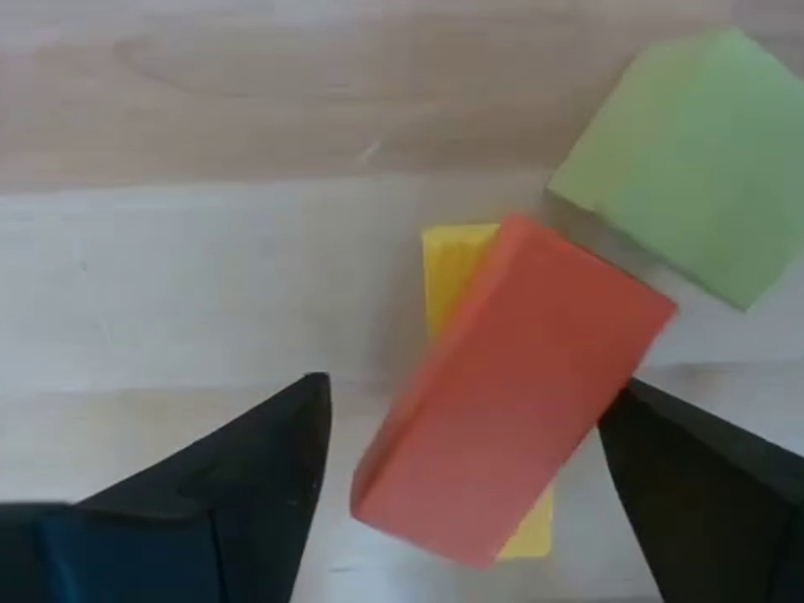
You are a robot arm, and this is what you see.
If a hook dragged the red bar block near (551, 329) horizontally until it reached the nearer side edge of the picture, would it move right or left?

right

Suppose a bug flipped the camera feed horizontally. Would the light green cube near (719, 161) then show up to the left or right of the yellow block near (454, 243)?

left

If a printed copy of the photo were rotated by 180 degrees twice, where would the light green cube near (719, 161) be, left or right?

right

